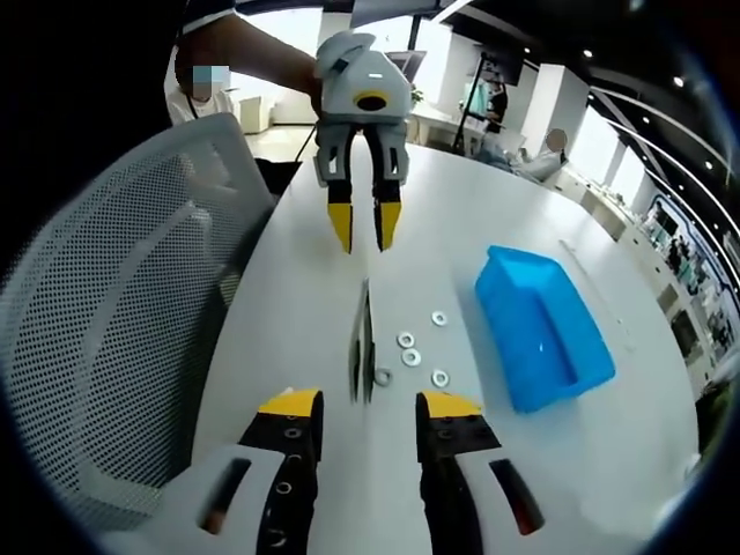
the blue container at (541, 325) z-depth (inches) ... 9
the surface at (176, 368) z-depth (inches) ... 6
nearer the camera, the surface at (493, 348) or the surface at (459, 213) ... surface at (493, 348)
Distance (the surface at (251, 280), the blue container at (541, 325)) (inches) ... 13
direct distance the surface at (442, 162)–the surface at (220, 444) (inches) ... 29
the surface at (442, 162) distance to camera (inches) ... 24
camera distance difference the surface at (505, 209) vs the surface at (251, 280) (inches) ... 10
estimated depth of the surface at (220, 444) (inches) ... 4
